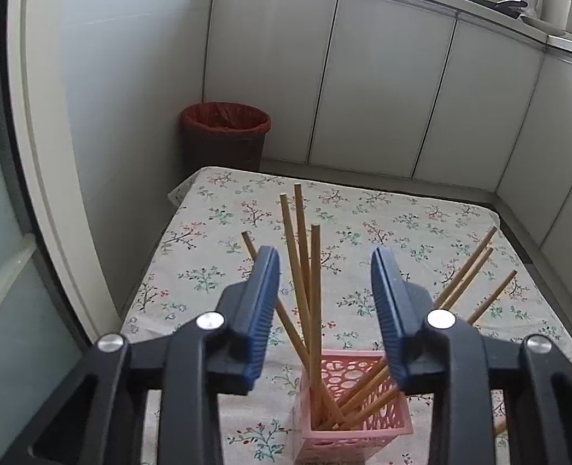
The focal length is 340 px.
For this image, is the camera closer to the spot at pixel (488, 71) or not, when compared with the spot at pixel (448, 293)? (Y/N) N
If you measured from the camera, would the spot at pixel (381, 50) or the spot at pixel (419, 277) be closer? The spot at pixel (419, 277)
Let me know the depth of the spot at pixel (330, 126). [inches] 42.7 in
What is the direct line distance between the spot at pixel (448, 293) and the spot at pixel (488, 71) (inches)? 42.1 in
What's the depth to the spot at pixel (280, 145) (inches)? 45.0 in
